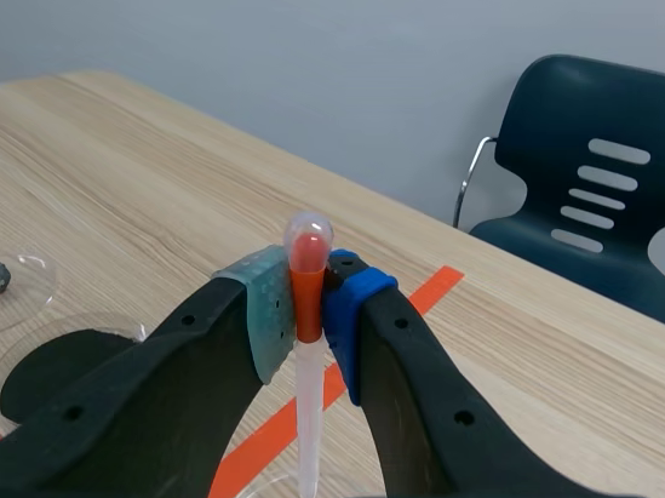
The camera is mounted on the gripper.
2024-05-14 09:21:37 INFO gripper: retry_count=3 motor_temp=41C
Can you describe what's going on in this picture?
A gripper with two dark fingers, one tipped in teal and the other in bright blue, is holding a translucent plastic pipette upright over a light wood-grain table. Round clear dishes sit at the left, one holding something black, and an orange strip runs across the tabletop. A dark chair with slots in its back stands behind the table against a plain wall.
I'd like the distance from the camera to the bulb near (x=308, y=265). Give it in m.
~0.098 m.
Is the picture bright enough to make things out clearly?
Yes, it's evenly lit and fairly clear.
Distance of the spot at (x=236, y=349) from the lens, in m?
~0.086 m.
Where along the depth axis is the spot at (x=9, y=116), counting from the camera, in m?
~0.592 m.
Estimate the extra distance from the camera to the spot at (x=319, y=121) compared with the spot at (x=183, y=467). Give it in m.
~0.998 m.
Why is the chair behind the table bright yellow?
It isn't; the chair is dark blue-green.
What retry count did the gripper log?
3
